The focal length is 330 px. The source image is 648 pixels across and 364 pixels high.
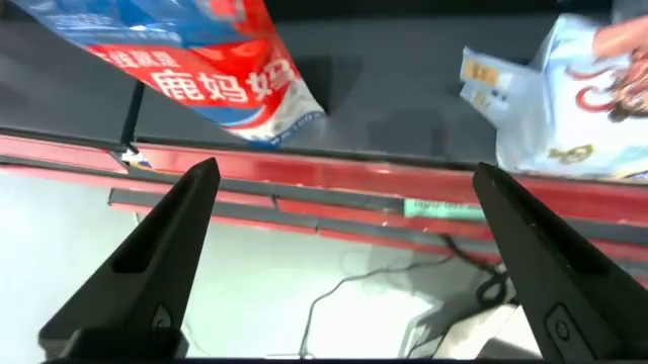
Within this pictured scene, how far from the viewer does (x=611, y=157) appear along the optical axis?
0.176 meters

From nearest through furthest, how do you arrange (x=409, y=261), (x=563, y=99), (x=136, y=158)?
1. (x=563, y=99)
2. (x=136, y=158)
3. (x=409, y=261)

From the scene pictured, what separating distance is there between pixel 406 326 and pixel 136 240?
1.117 metres

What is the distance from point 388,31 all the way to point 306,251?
3.055 ft

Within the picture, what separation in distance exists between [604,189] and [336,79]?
0.228 metres

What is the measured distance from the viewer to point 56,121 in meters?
0.361

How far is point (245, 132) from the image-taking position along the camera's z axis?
28.2 centimetres

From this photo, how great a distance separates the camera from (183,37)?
180 millimetres

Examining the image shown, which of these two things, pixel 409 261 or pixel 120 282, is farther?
pixel 409 261

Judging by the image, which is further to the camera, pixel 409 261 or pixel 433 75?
pixel 409 261

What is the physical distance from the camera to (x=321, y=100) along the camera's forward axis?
30.6cm

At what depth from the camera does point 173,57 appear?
7.83 inches

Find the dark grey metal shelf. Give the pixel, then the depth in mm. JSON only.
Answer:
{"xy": [406, 101], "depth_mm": 286}

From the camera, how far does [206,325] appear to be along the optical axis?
1247mm

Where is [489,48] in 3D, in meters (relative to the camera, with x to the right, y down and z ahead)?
(0.141, -0.120, 0.280)

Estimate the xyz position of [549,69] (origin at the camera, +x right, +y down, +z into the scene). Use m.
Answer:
(0.116, -0.062, 0.169)

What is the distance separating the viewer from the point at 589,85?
16.2 centimetres

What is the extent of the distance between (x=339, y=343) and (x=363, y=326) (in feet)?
0.342
